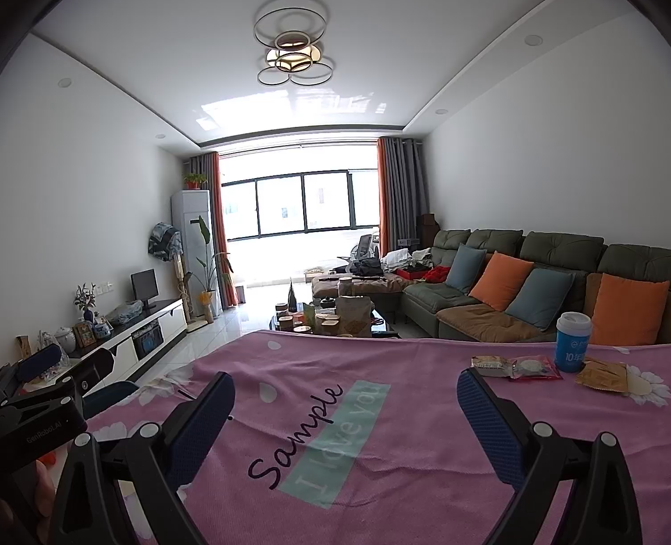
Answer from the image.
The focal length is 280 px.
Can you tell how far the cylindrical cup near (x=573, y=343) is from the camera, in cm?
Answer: 25.3 centimetres or so.
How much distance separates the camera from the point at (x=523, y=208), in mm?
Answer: 1782 millimetres, roughly.
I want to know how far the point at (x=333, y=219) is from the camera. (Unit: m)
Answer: Close to 5.140 metres.
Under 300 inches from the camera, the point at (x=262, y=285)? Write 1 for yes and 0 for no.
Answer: 1
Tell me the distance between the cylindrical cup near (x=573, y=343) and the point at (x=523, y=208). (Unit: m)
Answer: Best guess: 2.028 metres.
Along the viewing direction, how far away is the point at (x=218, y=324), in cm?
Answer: Close to 303.5 centimetres.
